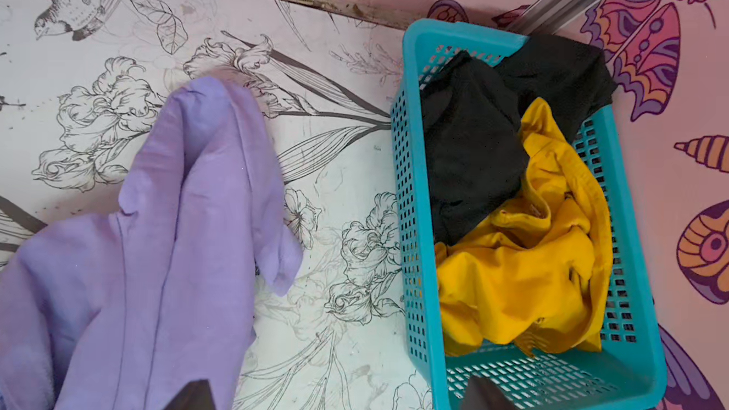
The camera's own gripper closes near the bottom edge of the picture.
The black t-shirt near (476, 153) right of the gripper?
Yes

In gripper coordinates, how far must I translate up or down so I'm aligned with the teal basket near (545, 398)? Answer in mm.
Go 221 mm down.

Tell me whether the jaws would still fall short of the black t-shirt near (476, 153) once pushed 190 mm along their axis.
Yes

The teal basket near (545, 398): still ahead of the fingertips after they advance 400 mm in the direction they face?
No

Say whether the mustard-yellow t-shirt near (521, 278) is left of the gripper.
No

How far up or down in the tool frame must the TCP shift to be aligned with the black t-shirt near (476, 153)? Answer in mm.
It's 41 mm down.

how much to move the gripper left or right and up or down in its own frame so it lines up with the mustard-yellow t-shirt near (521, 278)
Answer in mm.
It's 163 mm right and 126 mm down.

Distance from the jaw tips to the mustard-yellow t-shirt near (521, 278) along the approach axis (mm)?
Around 205 mm to go.

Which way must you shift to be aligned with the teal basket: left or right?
Should be right.

